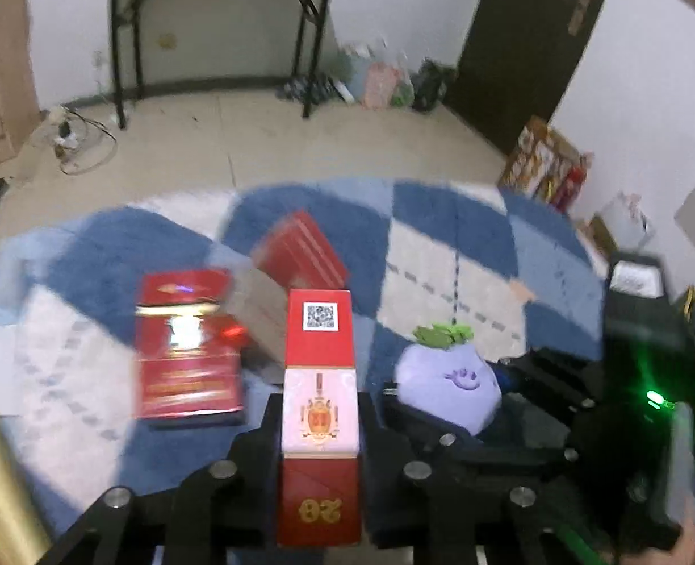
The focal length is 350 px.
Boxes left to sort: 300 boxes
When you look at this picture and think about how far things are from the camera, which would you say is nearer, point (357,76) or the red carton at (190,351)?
the red carton at (190,351)
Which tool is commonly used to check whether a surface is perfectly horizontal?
A spirit level
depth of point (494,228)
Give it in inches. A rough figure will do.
approx. 14 inches
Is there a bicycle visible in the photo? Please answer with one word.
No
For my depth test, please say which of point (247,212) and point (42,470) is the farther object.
point (247,212)
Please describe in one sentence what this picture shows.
A gripper holds a narrow red and pink box above a blue and white diamond-patterned cloth, with other red boxes and a purple plush toy nearby and a tiled floor in the background.
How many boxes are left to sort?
There are 300 boxes left to sort.
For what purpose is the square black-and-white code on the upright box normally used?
Being scanned to retrieve information
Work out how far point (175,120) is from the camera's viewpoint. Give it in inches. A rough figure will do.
approx. 54 inches
